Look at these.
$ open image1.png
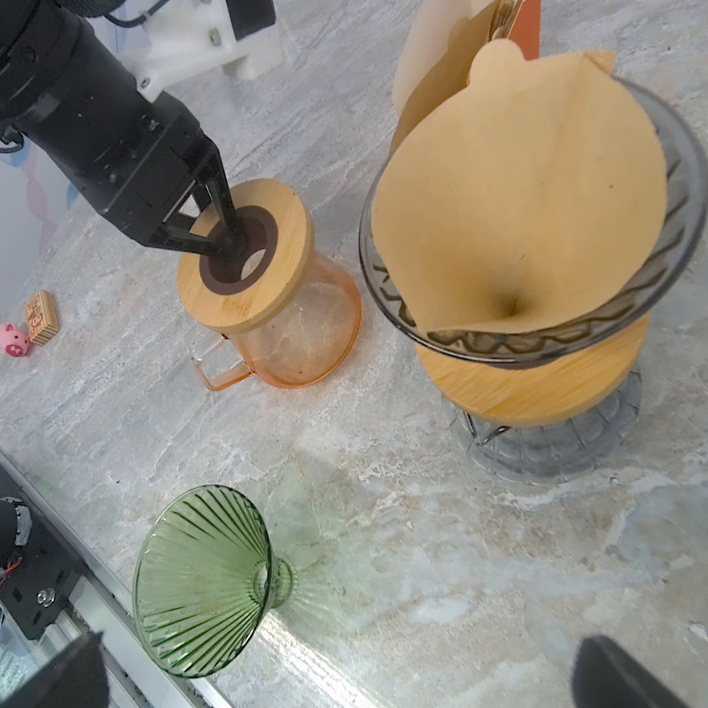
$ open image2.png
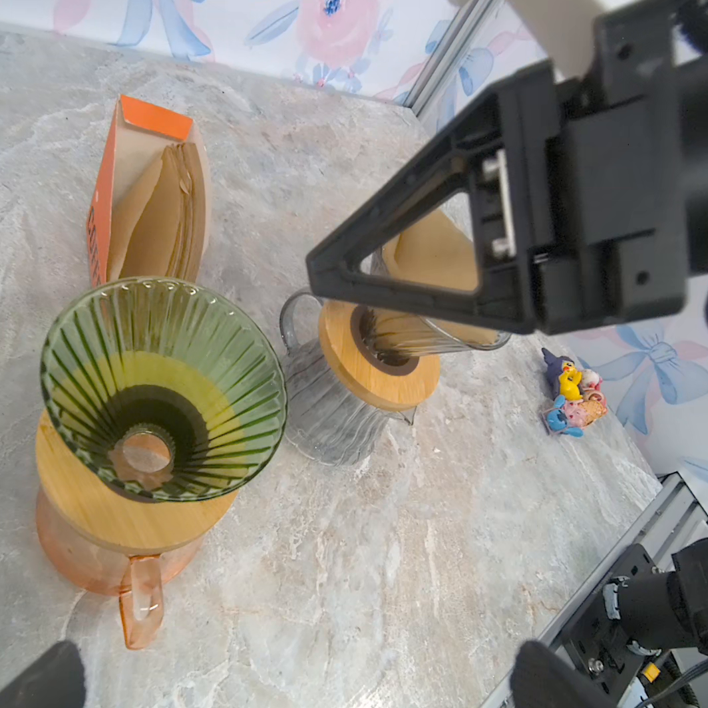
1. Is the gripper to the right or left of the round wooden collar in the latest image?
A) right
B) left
A) right
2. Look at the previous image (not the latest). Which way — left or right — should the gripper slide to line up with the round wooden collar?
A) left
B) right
B) right
